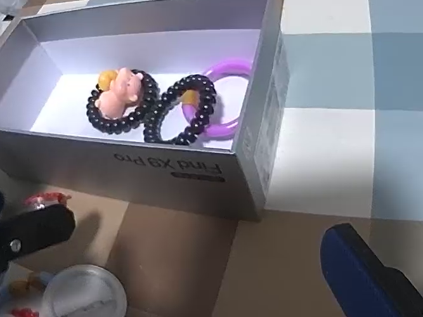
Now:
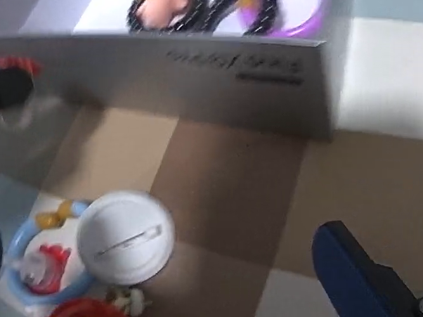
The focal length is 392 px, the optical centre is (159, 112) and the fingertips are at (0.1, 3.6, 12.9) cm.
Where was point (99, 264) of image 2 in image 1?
out of view
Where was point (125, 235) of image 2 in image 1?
[85, 301]
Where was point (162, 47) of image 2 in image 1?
[109, 149]
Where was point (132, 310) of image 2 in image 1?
out of view
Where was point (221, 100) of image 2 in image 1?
[164, 188]
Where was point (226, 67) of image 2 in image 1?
[162, 167]
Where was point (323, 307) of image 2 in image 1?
out of view
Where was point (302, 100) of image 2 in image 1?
[229, 191]
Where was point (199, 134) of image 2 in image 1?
[147, 216]
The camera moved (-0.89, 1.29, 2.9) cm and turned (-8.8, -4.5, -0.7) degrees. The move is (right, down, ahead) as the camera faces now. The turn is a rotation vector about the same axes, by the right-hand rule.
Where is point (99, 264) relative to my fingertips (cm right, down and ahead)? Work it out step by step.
Same point in image 1: out of view, so can't triangulate
Estimated depth ≈ 15.0 cm
Right of the camera ≈ -2.4 cm
Down from the camera ≈ 6.2 cm
Offset = (right, down, depth) − fingertips = (-2.4, 6.2, 15.0) − (0.1, 3.6, 12.9) = (-2.5, 2.6, 2.1) cm
If I closed now, would that point be between the fingertips? no
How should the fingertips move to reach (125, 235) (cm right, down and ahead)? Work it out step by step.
Same point in image 1: (85, 301)
Lens distortion: too large to triangulate
Estimated depth ≈ 15.6 cm
Right of the camera ≈ -1.4 cm
Down from the camera ≈ 5.1 cm
Offset = (right, down, depth) − fingertips = (-1.4, 5.1, 15.6) − (0.1, 3.6, 12.9) = (-1.5, 1.5, 2.7) cm
If I closed now, would that point be between the fingertips? no
